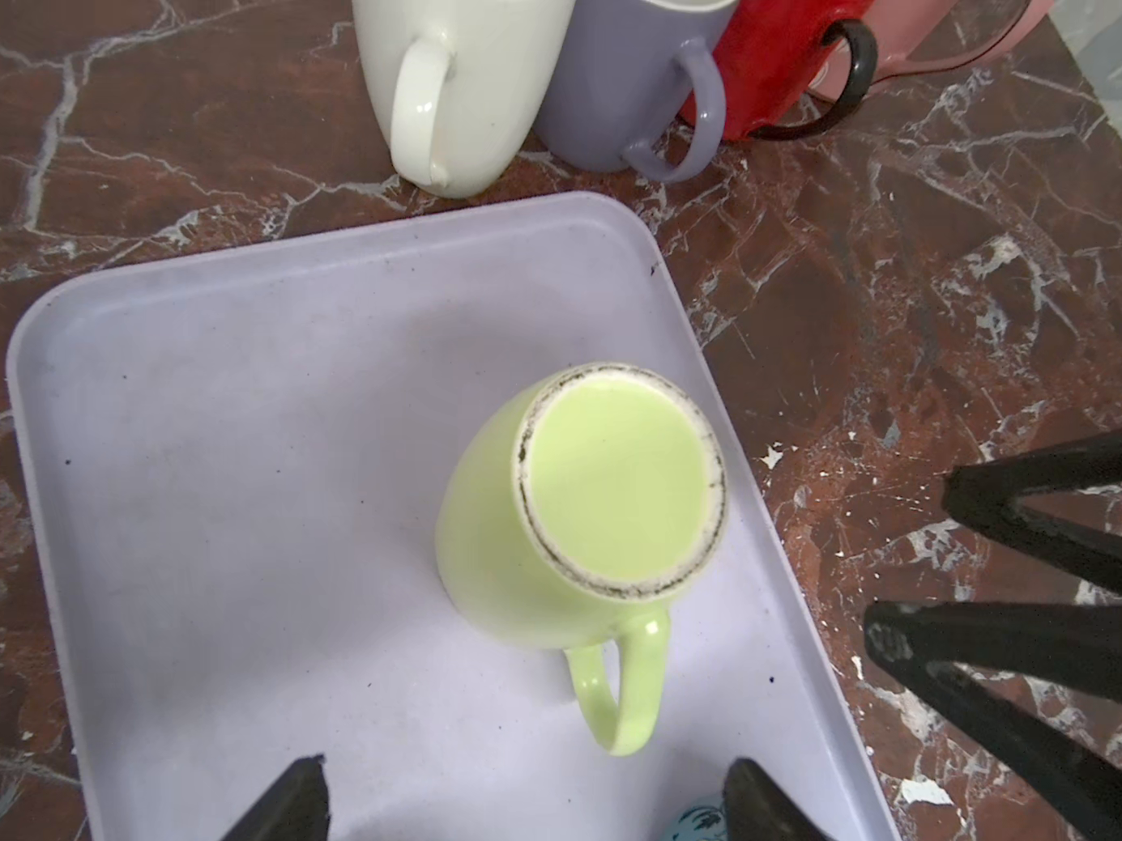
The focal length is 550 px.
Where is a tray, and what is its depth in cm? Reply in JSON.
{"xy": [252, 398], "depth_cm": 22.0}
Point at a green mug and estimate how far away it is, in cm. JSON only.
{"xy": [581, 520], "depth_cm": 13.1}
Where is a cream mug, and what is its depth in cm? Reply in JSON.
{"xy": [457, 57], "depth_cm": 18.3}
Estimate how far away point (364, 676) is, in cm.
20.6
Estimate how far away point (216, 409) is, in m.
0.22
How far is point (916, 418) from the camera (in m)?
0.30
